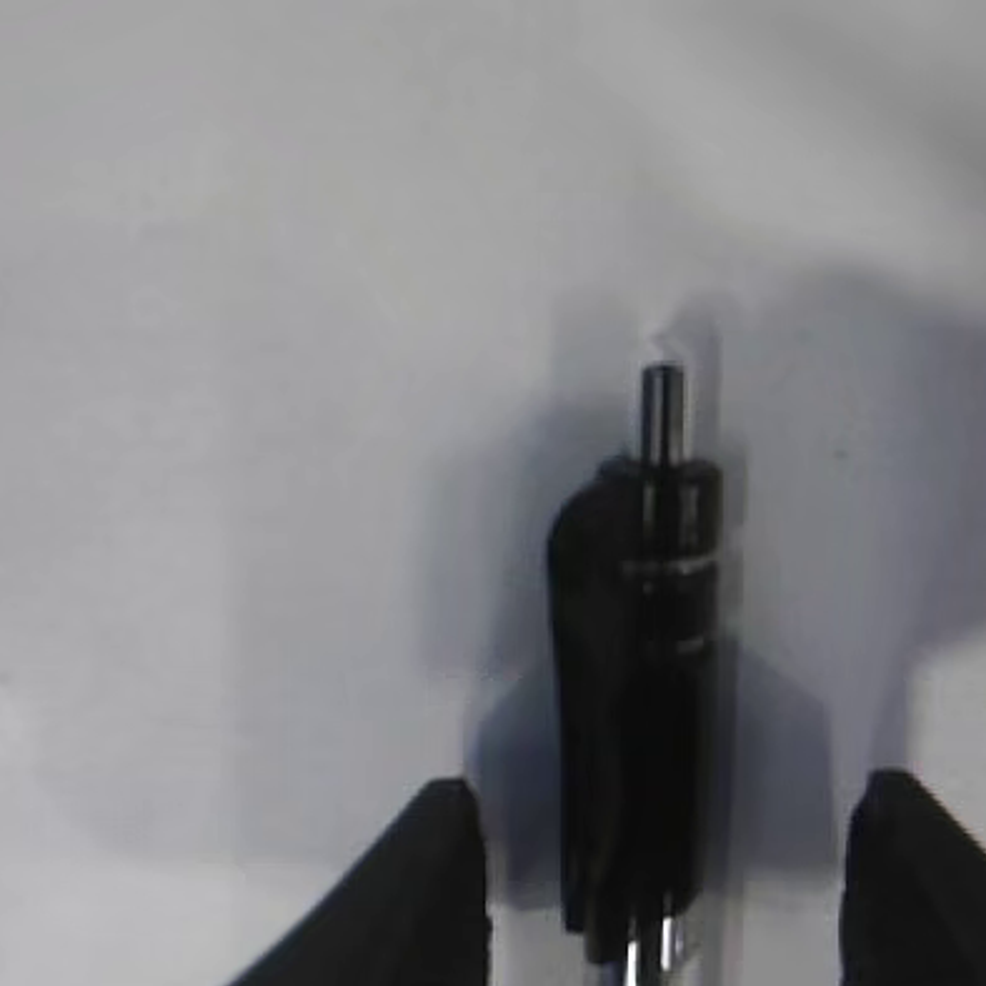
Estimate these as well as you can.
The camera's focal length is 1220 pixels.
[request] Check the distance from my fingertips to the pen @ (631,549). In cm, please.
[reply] 2.9
